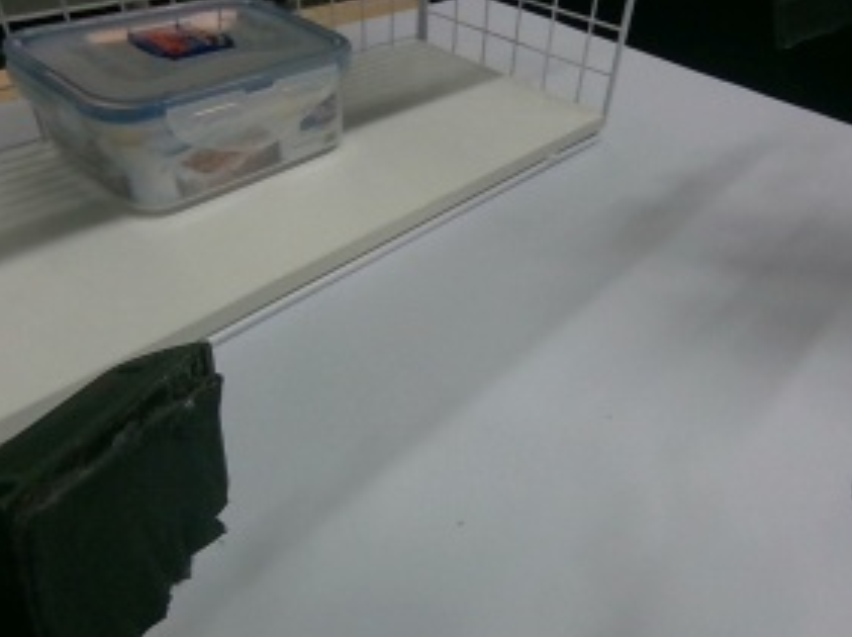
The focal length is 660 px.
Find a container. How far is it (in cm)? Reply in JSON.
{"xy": [180, 98], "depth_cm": 24.7}
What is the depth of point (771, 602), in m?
0.191
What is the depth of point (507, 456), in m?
0.221
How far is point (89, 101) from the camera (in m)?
0.240
